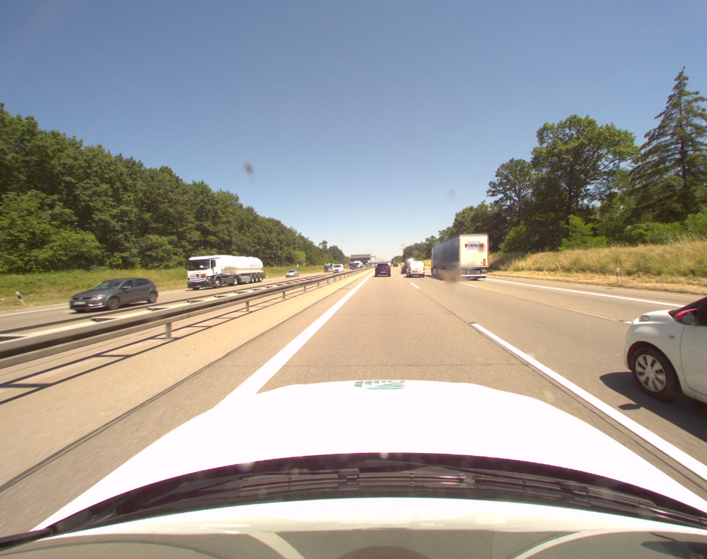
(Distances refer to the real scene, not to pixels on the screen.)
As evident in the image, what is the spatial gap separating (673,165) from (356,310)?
29.9m

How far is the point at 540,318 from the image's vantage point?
8346 mm

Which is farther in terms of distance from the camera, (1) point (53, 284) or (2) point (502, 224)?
(2) point (502, 224)

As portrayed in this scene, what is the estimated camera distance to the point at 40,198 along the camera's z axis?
117 feet

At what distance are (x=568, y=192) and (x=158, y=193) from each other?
6208 cm

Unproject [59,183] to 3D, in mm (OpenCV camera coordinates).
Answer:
(-33945, -11062, 38713)

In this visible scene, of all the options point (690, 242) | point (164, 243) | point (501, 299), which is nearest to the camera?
point (501, 299)

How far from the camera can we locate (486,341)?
19.7 feet

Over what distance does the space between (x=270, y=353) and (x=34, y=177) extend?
162 feet

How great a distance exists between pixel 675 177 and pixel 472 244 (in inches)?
621

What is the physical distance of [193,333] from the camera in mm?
7872

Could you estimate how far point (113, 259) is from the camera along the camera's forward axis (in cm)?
4595

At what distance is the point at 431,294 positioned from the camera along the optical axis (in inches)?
610

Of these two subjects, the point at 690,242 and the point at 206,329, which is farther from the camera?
the point at 690,242

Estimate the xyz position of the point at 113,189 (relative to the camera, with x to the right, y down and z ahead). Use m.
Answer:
(-33.29, -12.55, 46.02)

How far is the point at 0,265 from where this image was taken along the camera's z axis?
31918 mm

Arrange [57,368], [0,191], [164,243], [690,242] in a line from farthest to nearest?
[164,243] → [0,191] → [690,242] → [57,368]

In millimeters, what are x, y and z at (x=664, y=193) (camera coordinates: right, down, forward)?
(24651, -6693, 22845)

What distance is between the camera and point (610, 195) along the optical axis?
114ft

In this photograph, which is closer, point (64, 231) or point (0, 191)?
point (64, 231)

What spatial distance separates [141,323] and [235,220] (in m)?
78.9

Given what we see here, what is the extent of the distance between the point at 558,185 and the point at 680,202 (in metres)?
15.7

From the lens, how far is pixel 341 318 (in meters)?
9.25
